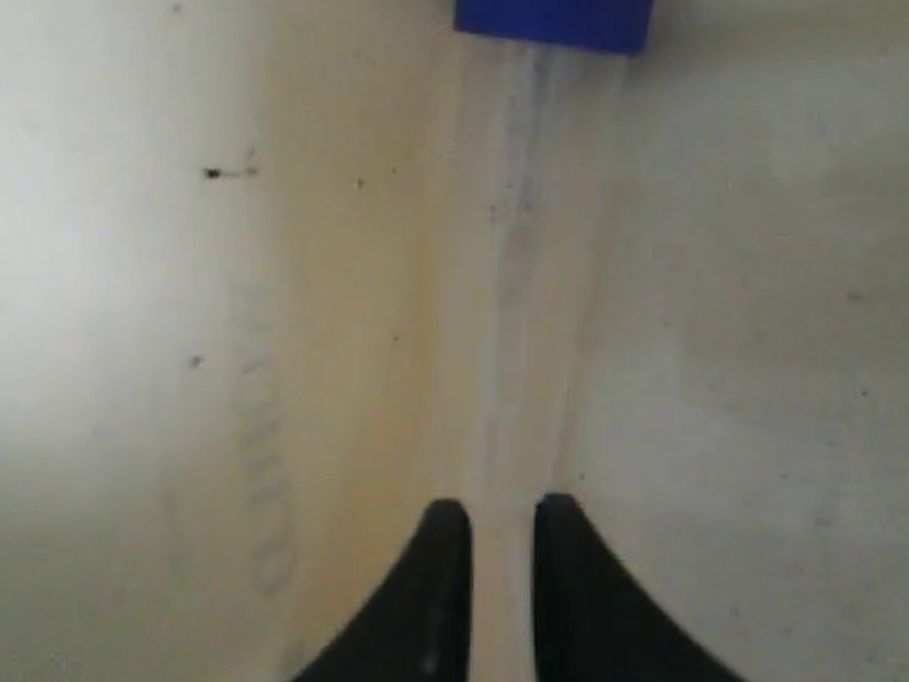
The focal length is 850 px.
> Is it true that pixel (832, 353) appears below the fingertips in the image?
No.
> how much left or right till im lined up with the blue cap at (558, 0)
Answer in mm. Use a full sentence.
The lateral shift required before the jaws line up with the blue cap at (558, 0) is 11 mm right.
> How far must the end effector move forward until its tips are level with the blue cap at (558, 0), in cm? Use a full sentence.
Along the gripper's pointing direction, the blue cap at (558, 0) lies ahead of the fingertips by 4.7 cm.
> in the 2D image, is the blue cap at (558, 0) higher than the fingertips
Yes.
